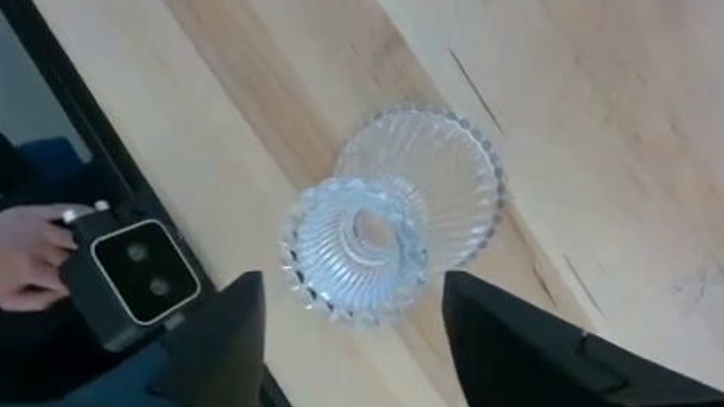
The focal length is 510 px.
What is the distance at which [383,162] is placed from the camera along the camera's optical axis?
0.21 meters

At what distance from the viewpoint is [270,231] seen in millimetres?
233

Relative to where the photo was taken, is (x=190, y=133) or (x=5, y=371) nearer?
(x=190, y=133)

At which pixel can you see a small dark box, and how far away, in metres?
(133, 278), 0.209 metres

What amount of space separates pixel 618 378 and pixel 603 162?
13.7 centimetres

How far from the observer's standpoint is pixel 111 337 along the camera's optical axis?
203 millimetres

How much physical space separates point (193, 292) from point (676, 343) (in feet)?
0.65

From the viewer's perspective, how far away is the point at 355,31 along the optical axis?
0.669ft

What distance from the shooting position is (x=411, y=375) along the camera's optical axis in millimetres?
226

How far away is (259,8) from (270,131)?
52 millimetres

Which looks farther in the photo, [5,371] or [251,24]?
[5,371]

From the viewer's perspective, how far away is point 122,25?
235mm

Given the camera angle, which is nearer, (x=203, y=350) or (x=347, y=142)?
(x=203, y=350)

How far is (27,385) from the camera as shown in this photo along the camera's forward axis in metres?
0.56

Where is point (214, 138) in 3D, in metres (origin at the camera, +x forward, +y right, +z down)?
(0.233, -0.069, -0.031)

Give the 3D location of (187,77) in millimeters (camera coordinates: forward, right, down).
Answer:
(230, -81, -59)

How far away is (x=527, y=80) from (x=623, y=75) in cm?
3.1

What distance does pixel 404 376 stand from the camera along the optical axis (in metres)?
0.23
